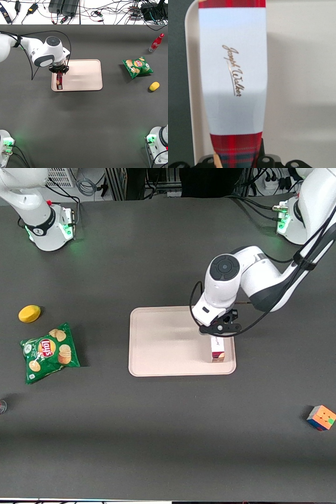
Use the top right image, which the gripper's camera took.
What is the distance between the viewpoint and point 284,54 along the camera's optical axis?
0.219 metres

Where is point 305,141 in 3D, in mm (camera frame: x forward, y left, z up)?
(230, -74, -79)

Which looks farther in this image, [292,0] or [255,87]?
[292,0]

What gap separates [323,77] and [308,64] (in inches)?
1.05

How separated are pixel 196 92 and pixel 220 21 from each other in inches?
5.71

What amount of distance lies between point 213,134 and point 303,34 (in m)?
0.171

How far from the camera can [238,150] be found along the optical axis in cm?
9.9

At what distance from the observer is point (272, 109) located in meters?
0.227

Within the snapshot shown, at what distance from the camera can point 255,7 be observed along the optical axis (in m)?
0.097

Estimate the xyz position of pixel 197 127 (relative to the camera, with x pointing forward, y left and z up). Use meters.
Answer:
(0.227, 0.074, -0.058)

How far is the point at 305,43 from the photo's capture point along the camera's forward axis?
0.709ft

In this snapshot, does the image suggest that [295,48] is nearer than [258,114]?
No

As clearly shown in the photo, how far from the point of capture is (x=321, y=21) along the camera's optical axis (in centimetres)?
21.2

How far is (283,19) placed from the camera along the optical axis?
0.214m

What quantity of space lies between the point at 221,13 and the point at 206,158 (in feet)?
0.313

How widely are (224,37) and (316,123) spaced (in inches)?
7.19

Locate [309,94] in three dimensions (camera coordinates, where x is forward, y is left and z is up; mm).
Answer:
(223, -75, -15)

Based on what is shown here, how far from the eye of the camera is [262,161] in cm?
11.3

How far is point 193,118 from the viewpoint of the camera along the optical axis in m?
0.222

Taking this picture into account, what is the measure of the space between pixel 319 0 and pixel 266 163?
197 mm

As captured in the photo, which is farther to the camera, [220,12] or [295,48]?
[295,48]
